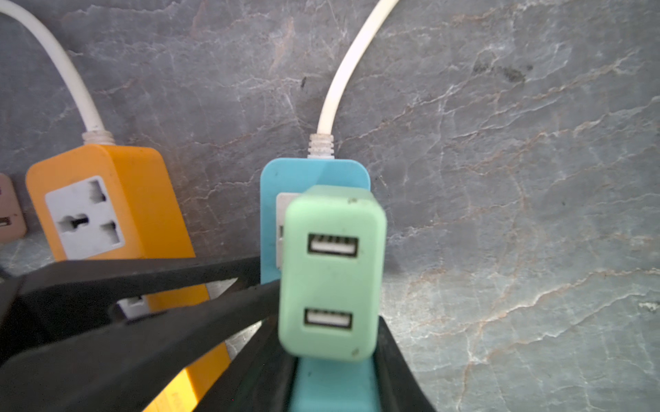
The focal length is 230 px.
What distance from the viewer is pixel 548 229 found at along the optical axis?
4.93 inches

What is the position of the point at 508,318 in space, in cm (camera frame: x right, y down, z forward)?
(10.0, 6.4, 13.2)

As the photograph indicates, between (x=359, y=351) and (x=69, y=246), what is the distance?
0.489 ft

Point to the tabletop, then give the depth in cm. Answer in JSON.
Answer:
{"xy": [500, 179], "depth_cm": 12.4}

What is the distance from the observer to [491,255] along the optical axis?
12.9 cm

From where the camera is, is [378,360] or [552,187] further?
[552,187]

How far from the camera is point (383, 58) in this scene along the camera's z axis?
0.12 metres

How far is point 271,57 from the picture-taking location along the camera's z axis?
0.13m

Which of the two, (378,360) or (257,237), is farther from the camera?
(257,237)

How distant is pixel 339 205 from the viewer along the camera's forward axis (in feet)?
0.18

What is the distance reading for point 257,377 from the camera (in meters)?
0.07

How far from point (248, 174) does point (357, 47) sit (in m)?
0.09

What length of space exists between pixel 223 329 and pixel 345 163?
71mm

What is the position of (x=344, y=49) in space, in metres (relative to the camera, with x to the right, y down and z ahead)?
(0.006, -0.074, 0.123)

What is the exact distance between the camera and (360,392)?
63 mm

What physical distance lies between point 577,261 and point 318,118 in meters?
0.16

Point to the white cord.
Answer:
[343,71]

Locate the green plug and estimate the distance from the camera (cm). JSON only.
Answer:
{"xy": [332, 275], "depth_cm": 5.6}

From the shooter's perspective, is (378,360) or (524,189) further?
(524,189)

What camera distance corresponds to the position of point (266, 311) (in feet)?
0.29
